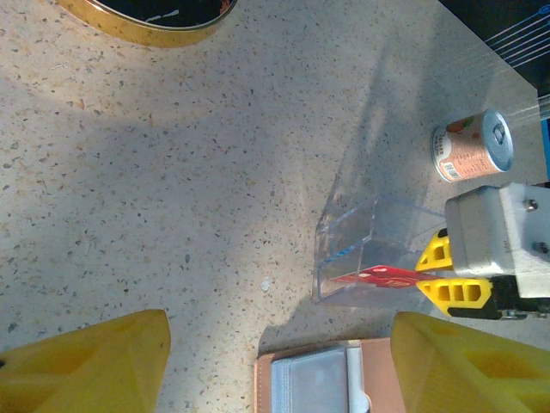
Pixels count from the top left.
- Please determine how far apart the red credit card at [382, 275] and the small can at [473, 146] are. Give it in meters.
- About 0.214 meters.
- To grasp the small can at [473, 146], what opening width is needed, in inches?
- 3.7 inches
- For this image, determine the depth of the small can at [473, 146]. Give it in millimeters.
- 376 millimeters, roughly.
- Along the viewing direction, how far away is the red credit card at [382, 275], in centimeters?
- 26.9 centimeters or so.
